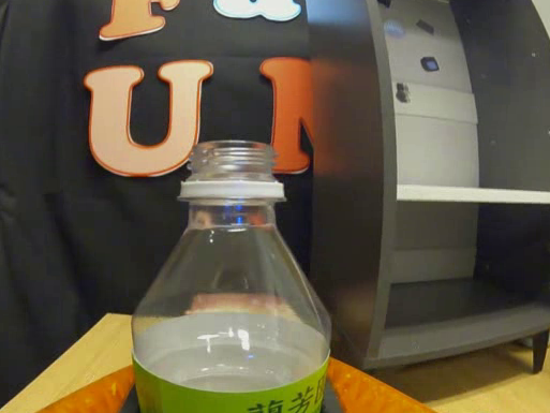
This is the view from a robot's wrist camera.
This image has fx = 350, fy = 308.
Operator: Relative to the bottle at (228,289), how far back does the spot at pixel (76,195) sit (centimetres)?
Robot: 64.2 cm.
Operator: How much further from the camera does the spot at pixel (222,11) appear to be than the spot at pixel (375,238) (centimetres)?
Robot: 38.3 cm.
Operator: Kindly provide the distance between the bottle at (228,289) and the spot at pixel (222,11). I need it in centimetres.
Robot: 87.4 cm.
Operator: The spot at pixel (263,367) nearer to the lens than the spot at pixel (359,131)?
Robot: Yes.
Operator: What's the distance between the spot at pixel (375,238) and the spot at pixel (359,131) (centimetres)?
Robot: 14.8 cm.
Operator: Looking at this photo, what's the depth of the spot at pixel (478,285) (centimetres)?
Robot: 58.1 cm.
